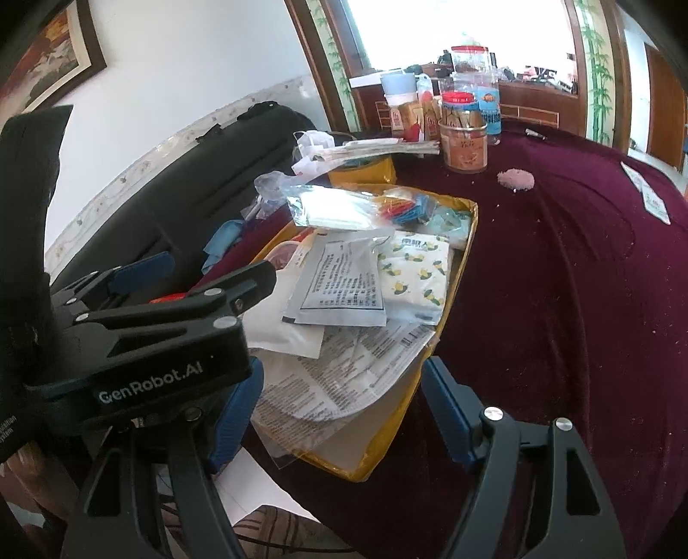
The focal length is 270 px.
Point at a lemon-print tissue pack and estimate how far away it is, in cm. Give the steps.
Pixel: (412, 261)
Edges: (379, 273), (447, 282)
Span in pixels = sqrt((447 - 379)**2 + (282 - 273)**2) = 69 px
True span ~ 4.7 cm
Depth = focal length * true span / span in pixels = 270 * 4.7 / 69 = 18.4 cm
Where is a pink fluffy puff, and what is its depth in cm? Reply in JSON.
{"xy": [517, 179], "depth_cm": 29.7}
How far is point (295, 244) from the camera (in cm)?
25.7
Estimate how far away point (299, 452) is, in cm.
13.0
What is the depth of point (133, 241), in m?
0.809
